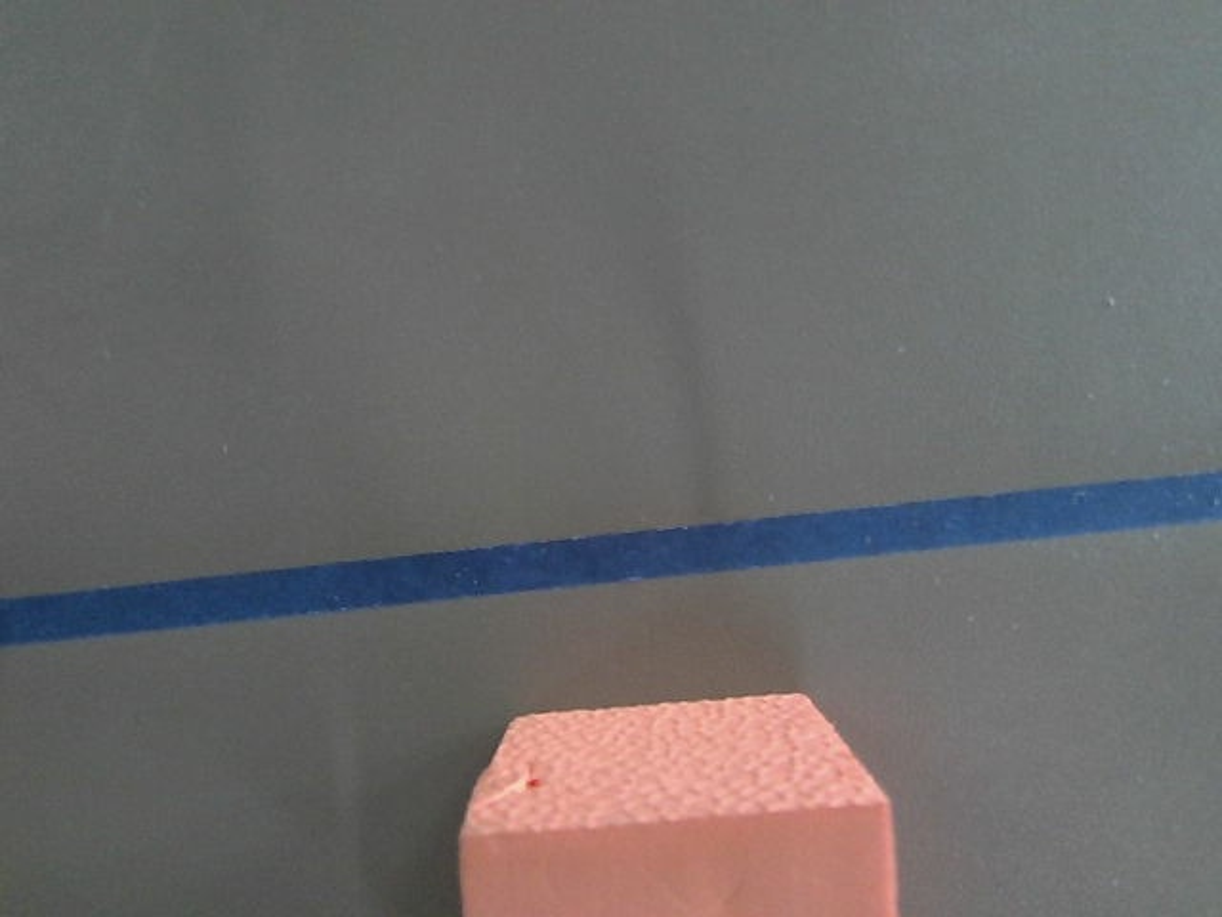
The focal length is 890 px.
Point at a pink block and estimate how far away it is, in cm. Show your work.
Position in the image: (707, 807)
Edges: (468, 806), (888, 806)
Size in the image = 888 − 468 = 420 px
Actual size ≈ 5.8 cm
Distance = focal length × actual size / size in the image = 890 × 5.8 / 420 = 12.3 cm
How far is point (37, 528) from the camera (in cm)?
18.1
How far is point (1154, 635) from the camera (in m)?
0.17
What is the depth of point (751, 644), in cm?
17.5
